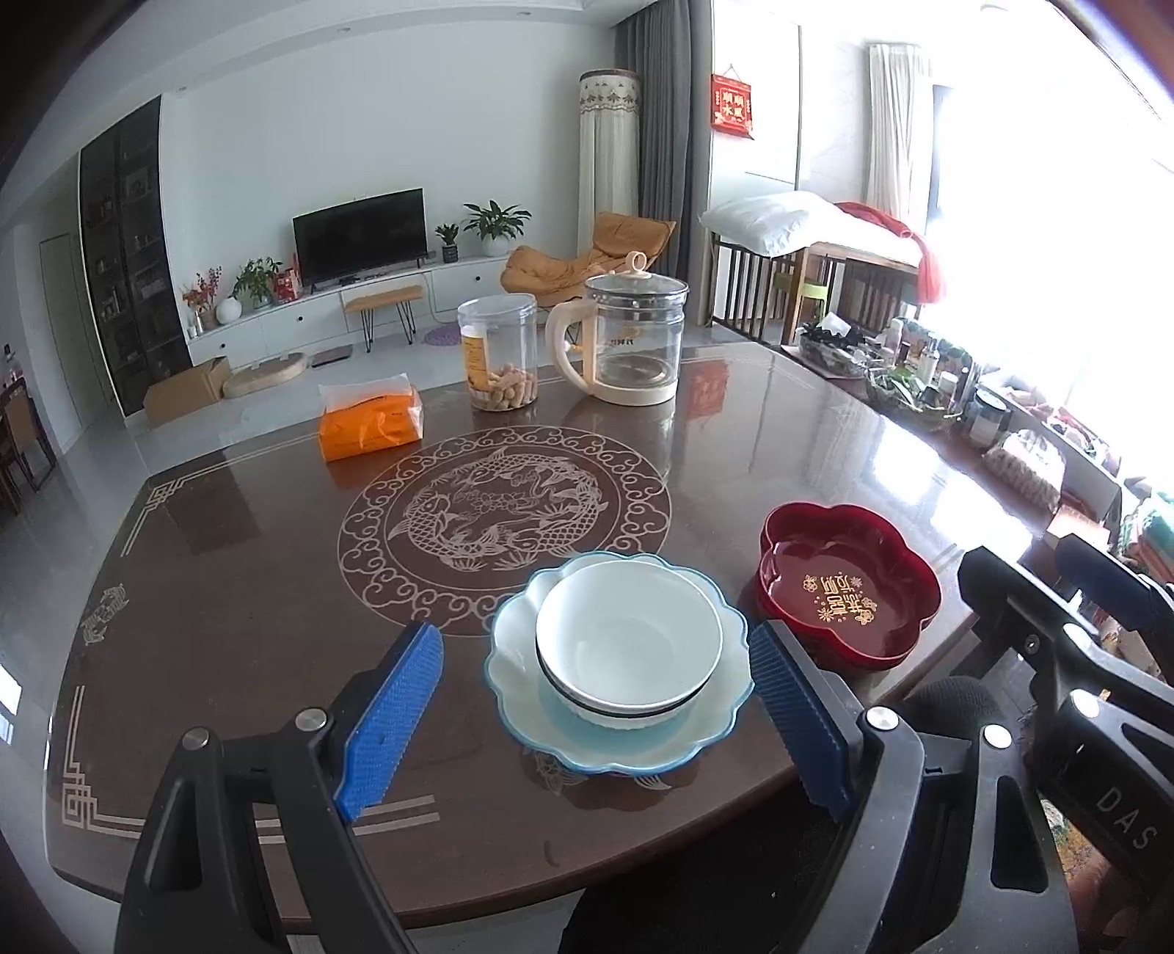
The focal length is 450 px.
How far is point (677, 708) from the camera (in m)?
0.234
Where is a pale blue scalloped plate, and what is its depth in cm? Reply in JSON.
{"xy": [540, 720], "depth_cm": 24.8}
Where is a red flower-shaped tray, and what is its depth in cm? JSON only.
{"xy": [841, 577], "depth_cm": 36.7}
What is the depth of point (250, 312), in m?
2.079
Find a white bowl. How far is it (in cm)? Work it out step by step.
Location: (629, 641)
Endpoints: (536, 638), (721, 638)
Apparent size = 721 - 536 = 185 px
True size ≈ 11.3 cm
Distance from the camera = focal length · true size / apparent size = 450 · 11.3 / 185 = 27.5 cm
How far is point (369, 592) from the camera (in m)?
0.377
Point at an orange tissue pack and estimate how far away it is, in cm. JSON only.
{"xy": [376, 415], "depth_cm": 54.7}
